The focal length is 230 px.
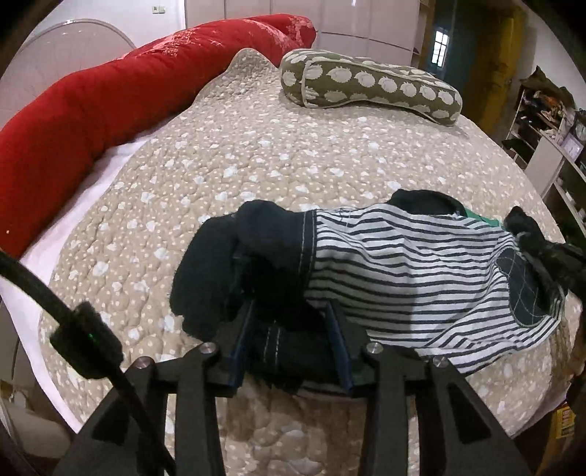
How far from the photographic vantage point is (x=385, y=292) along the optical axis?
0.116m

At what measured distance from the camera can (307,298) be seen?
4.56 inches

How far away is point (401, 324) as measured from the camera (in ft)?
0.374

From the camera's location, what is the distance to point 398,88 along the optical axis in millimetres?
321

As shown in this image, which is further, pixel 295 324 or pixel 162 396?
pixel 295 324

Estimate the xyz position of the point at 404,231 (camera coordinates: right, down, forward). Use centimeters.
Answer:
(7.6, -1.0, 13.7)

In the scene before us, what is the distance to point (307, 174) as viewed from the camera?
217mm

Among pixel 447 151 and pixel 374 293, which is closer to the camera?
pixel 374 293

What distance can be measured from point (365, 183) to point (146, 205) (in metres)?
0.221

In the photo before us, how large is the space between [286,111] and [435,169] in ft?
0.856

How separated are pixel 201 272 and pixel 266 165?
0.151 m

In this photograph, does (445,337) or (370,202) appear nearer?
(445,337)

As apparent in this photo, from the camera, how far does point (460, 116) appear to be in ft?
1.523

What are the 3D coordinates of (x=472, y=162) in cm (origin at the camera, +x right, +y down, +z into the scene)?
(32.2, -15.0, 28.2)

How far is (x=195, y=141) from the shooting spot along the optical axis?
25.8 centimetres

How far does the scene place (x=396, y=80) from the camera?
1.028 ft

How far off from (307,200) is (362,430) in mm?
181
